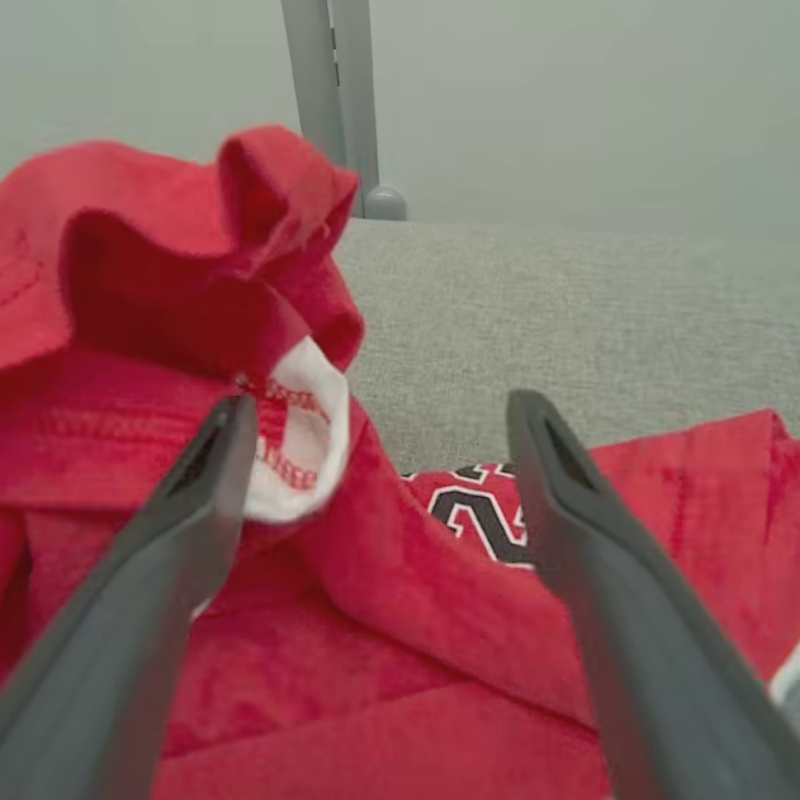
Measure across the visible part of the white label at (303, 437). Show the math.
Actual size ~ 3.0 cm
Opposite edges: (290, 522), (318, 346)
Apparent size = sqrt((318 - 290)**2 + (522 - 346)**2) = 178 px
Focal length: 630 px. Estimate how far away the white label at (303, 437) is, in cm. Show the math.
Depth = focal length * actual size / apparent size = 630 * 3.0 / 178 = 10.6 cm
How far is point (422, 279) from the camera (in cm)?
25.9
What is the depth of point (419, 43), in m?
0.509
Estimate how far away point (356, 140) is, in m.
0.583
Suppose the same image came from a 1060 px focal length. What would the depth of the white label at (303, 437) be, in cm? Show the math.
Depth = focal length * actual size / apparent size = 1060 * 3.0 / 178 = 17.9 cm
